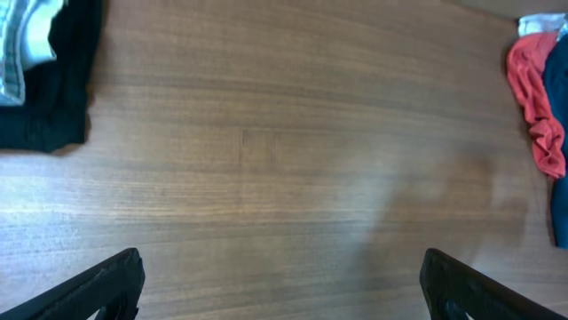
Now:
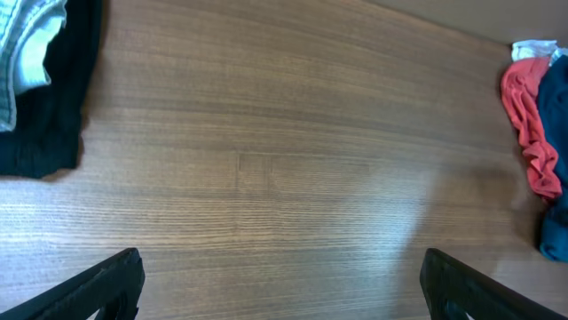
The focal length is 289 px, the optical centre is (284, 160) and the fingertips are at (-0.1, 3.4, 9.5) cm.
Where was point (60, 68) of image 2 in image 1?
[65, 46]
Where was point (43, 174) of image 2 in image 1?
[52, 149]
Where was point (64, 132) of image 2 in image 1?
[71, 109]
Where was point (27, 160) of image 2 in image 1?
[37, 135]
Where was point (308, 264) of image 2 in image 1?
[311, 236]
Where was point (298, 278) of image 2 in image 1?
[301, 249]
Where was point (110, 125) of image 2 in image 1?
[115, 102]
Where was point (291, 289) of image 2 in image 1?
[294, 259]
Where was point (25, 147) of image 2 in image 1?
[34, 122]
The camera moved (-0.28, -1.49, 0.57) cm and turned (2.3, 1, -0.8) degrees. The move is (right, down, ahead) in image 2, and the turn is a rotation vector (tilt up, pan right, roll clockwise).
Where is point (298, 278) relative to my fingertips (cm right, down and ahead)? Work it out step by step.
Match in image 1: (301, 249)
Lens distortion: small
With the camera's turn undone = (301, 249) rotated by (-2.3, -1, 0.8) degrees = (295, 262)
Shift in y = 262 − 278 = -16 px
Pixels from centre = 262 − 160 = 102 px
Depth = (focal length × move down − pixels from centre × move ahead) / shift = (289 × (-1.49) − 102 × 0.57) / (-16) = (-430.61 − 58.14) / (-16) = -488.75 / (-16) = 30.5 cm
Right of the camera = (x − centre x) × depth / focal length = (298 − 284) × 30.5 / 289 = 1.5 cm
Down from the camera = (y − centre y) × depth / focal length = (278 − 160) × 30.5 / 289 = 12.5 cm
From the fingertips = (right, down, depth) − fingertips = (1.5, 12.5, 30.5) − (-0.1, 3.4, 9.5) = (1.6, 9.1, 21.0) cm
Between the fingers? no
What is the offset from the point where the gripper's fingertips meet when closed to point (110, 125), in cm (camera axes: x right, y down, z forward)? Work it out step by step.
Match in image 1: (115, 102)
Lens distortion: small
With the camera's turn undone = (115, 102) rotated by (-2.3, -1, 0.8) degrees = (110, 111)
Shift in y = 111 − 125 = -14 px
Pixels from centre = 111 − 160 = -49 px
Depth = (focal length × move down − pixels from centre × move ahead) / shift = (289 × (-1.49) − (-49) × 0.57) / (-14) = (-430.61 − (-27.93)) / (-14) = -402.68 / (-14) = 28.8 cm
Right of the camera ≈ -17.5 cm
Down from the camera ≈ -3.5 cm
From the fingertips = (right, down, depth) − fingertips = (-17.5, -3.5, 28.8) − (-0.1, 3.4, 9.5) = (-17.4, -6.9, 19.3) cm
Between the fingers? no
